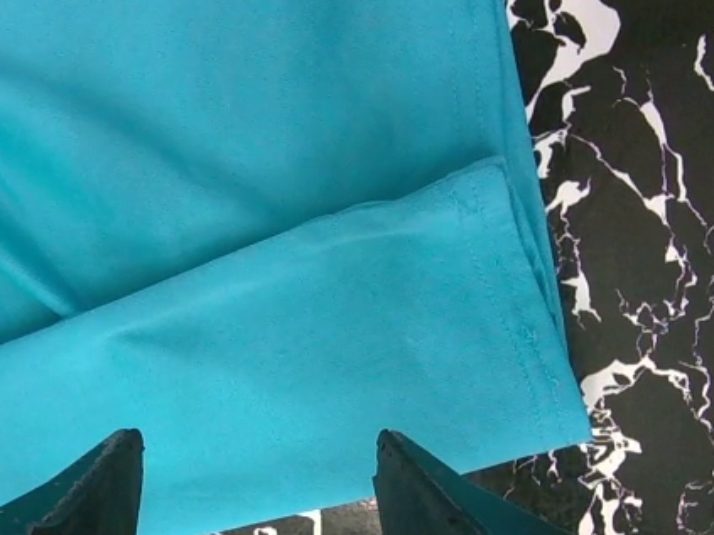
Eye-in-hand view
**left or right of the jaws: the teal cloth at 26,184**
Left.

**How far ahead of the fingertips, along the approach axis, is the teal cloth at 26,184?**
14.0cm.

